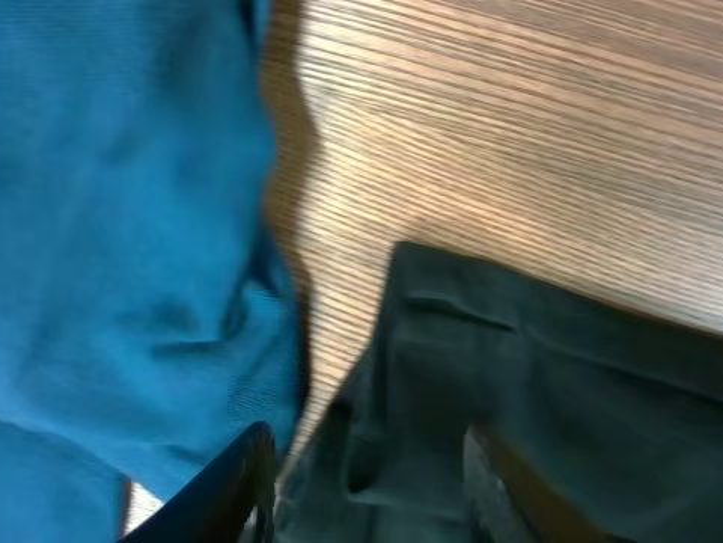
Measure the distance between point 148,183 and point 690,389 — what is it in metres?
0.183

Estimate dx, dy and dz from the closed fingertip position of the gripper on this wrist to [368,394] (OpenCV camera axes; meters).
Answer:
(0.001, 0.008, 0.071)

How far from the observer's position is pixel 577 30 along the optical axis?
0.474ft

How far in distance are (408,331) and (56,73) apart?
0.118 meters

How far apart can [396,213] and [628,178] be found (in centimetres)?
7.5

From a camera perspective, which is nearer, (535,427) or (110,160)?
(110,160)

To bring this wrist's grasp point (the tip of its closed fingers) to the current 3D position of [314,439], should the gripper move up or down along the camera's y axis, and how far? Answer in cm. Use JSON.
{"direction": "down", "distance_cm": 3.0}

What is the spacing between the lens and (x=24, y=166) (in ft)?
0.417

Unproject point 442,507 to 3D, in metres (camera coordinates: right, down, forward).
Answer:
(0.028, 0.081, 0.166)

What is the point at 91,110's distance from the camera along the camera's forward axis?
119mm

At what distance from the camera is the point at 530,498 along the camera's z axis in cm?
6.4

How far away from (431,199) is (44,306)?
4.97 inches

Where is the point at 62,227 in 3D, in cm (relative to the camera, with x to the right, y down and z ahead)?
(-8.5, -1.3, 14.0)

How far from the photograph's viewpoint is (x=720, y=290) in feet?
0.527

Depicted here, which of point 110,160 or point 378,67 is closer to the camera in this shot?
point 110,160

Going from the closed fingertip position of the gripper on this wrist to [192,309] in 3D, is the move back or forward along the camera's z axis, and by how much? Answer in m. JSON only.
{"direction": "forward", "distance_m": 0.055}

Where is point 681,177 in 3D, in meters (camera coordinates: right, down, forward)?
(0.102, -0.030, 0.152)

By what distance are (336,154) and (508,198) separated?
5.8 cm

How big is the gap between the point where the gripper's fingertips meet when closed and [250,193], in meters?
0.079

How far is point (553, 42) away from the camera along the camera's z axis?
0.146m

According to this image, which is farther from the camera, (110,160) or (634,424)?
(634,424)

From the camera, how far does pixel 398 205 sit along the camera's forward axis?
16.4 cm

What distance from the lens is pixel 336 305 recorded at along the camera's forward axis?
175mm

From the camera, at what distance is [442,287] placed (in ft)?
0.523

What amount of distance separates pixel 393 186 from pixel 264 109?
0.161 feet
